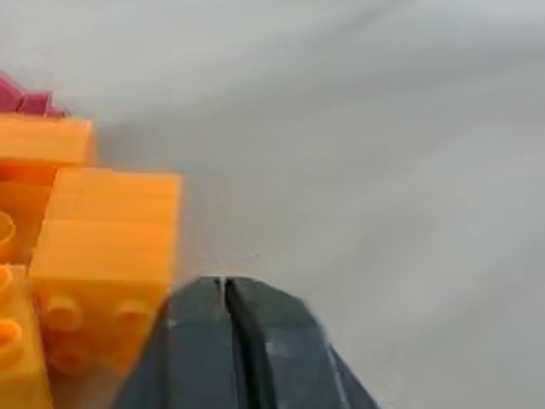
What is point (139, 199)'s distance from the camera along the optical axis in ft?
0.548

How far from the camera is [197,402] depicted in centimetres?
6.4

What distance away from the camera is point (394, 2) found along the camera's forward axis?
0.316 metres

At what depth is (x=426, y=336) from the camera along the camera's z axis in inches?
7.12

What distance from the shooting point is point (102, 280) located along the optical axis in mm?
145

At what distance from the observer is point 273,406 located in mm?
66
